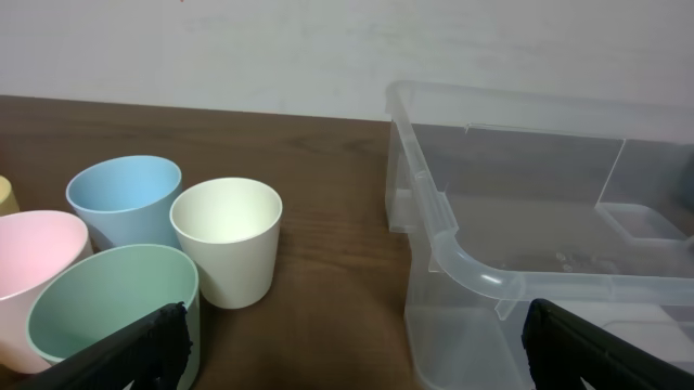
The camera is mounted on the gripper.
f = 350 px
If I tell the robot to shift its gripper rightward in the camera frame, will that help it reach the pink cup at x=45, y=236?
no

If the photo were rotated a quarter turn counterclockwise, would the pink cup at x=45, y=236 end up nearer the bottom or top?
bottom

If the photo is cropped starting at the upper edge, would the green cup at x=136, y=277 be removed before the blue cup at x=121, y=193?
no

